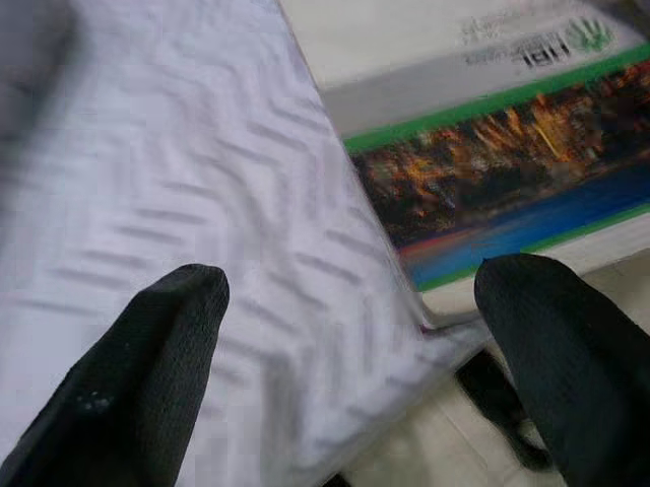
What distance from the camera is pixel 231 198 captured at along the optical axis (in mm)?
201

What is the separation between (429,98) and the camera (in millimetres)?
218

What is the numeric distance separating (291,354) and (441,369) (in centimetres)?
7.3

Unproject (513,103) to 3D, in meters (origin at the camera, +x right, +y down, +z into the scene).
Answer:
(0.100, -0.075, 0.218)

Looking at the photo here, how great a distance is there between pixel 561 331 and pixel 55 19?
0.910 ft

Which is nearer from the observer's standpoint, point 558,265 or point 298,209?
point 558,265

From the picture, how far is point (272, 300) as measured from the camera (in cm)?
18.7

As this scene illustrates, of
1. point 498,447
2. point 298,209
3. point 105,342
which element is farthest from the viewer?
point 498,447

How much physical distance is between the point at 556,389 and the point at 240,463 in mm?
144

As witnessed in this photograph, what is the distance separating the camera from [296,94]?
0.221 meters

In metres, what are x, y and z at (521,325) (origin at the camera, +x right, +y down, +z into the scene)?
(0.038, 0.016, 0.079)

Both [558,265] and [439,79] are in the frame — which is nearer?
[558,265]

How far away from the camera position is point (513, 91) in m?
0.221

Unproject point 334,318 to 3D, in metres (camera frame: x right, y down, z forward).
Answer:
(0.003, 0.035, 0.186)

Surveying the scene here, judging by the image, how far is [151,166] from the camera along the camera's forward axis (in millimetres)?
208

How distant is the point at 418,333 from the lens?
0.617ft

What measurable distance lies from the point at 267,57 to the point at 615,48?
7.84 inches

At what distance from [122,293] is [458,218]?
16.2cm

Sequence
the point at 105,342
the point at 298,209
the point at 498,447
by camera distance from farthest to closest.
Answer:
the point at 498,447 > the point at 298,209 > the point at 105,342

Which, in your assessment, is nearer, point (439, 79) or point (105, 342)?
point (105, 342)

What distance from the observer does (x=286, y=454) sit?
175 mm

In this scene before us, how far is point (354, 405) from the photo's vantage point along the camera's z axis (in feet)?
0.601
